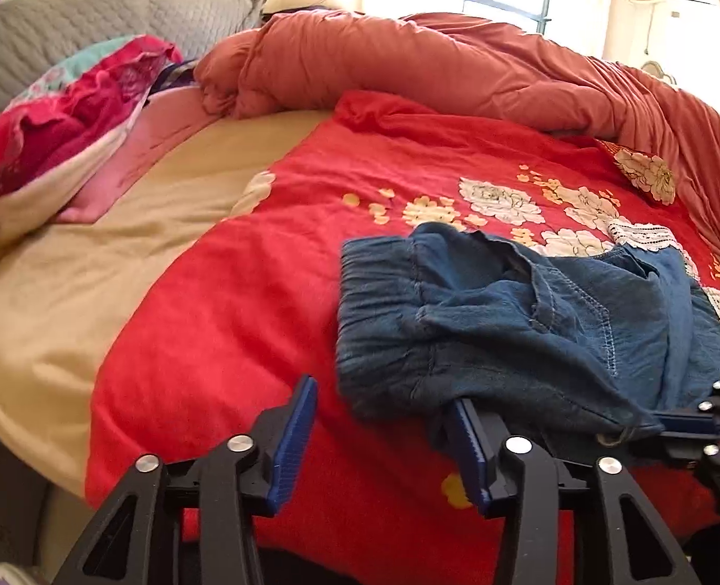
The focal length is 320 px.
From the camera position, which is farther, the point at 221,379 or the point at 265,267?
the point at 265,267

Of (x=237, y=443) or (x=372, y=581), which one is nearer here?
(x=237, y=443)

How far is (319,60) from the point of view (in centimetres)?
54.6

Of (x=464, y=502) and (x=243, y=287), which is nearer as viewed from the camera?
(x=464, y=502)

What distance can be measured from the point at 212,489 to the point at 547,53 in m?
0.91

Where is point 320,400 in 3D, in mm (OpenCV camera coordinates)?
(-19, 52, 150)

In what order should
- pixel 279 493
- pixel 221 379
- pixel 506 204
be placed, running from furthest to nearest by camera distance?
pixel 506 204
pixel 221 379
pixel 279 493

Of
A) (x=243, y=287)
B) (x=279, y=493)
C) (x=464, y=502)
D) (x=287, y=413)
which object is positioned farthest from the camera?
(x=243, y=287)

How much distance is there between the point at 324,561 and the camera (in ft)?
0.33

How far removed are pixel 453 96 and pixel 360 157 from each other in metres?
0.30

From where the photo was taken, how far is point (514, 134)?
505 millimetres

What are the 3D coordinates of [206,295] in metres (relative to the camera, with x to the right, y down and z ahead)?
(-0.103, 0.001, 0.201)

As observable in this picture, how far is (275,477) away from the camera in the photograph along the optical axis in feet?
0.22

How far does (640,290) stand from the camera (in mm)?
172

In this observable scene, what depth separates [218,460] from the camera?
0.07 m

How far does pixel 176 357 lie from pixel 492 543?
181 millimetres

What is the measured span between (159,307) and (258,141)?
43.3cm

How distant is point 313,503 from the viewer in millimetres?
115

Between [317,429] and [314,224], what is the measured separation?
0.18 m

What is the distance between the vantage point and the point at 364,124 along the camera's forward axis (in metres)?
0.51

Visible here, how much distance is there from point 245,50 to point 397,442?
798 mm

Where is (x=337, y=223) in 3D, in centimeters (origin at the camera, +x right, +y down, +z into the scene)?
(-2.0, -6.1, 28.2)

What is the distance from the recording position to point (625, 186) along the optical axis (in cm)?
47.1
